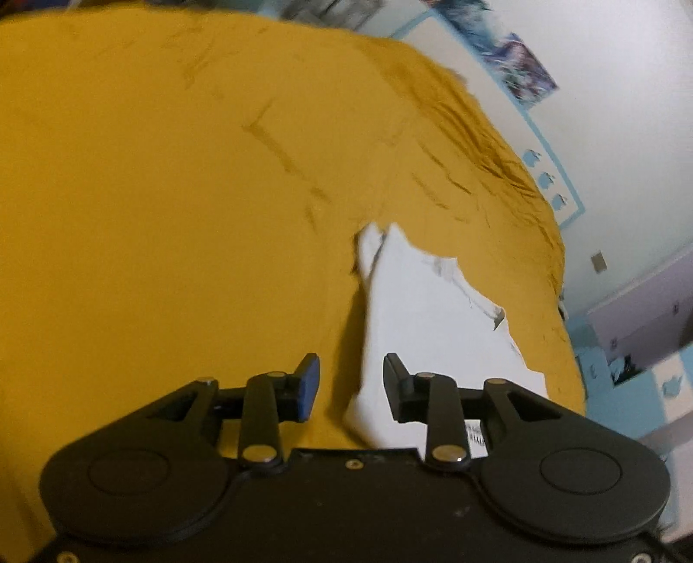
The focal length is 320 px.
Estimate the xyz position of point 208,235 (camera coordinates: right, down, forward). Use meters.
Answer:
(-0.097, -0.032, 0.196)

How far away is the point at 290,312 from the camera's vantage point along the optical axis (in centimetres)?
22.3

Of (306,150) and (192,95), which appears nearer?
(192,95)

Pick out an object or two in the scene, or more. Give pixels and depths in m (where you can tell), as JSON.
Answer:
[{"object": "small white cloth garment", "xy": [429, 311]}, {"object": "wrinkled mustard-yellow bedsheet", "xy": [152, 195], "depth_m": 0.171}]

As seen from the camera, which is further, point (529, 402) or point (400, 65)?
point (400, 65)

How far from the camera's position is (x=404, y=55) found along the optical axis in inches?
46.66

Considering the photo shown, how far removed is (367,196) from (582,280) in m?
2.30

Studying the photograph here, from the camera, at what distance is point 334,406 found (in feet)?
0.67

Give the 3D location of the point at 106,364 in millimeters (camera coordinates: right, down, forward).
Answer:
(-112, 36, 111)

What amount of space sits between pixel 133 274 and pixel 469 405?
0.540ft

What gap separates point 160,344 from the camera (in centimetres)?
13.7

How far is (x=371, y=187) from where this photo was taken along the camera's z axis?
43.7 cm

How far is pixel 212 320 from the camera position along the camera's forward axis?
16.9 centimetres

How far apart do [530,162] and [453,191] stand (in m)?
1.25

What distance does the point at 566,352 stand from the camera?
100.0 cm

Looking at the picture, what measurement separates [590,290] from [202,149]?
2.62m

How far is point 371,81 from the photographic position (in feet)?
2.64

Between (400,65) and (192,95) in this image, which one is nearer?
(192,95)
